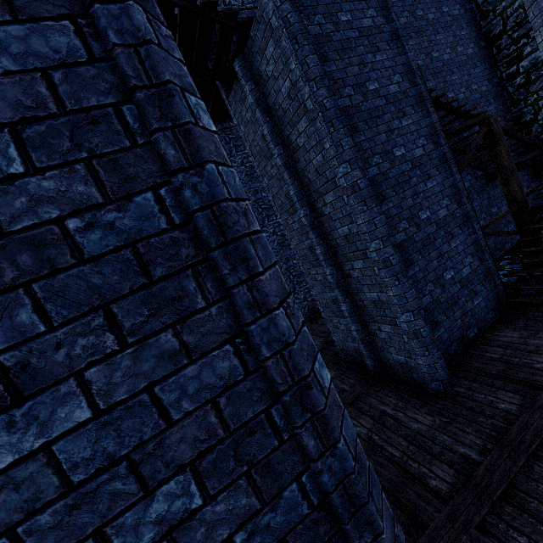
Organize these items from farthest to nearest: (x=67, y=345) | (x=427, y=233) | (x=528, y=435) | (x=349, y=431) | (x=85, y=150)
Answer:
(x=427, y=233), (x=528, y=435), (x=349, y=431), (x=85, y=150), (x=67, y=345)

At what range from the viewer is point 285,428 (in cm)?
130

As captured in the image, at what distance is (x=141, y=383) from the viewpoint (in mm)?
1102

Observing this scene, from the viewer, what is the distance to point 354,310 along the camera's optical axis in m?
6.41

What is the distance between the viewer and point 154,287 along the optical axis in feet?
3.76

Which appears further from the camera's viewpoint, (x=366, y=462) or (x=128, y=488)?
(x=366, y=462)

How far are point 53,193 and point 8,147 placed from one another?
0.71 feet

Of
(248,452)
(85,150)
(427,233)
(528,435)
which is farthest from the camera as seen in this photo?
(427,233)

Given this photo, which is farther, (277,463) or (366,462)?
(366,462)

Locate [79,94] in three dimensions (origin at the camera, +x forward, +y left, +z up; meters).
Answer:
(1.10, 0.78, 0.72)

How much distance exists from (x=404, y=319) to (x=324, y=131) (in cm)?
377

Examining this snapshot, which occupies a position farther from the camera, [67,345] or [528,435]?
[528,435]

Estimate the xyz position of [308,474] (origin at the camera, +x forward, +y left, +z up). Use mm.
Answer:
(1328, -181, -994)

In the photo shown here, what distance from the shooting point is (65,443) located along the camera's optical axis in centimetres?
100

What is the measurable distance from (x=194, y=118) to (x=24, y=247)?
34.7 inches

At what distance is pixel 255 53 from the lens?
5543 millimetres

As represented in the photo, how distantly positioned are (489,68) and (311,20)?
9.99 meters

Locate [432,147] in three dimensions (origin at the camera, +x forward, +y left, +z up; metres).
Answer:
(6.35, -3.76, 2.91)

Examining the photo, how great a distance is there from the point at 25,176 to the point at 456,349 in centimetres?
752

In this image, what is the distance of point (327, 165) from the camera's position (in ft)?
16.9

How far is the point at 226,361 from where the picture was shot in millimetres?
1229

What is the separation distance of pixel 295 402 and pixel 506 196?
9.67 meters

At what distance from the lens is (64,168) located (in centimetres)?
106
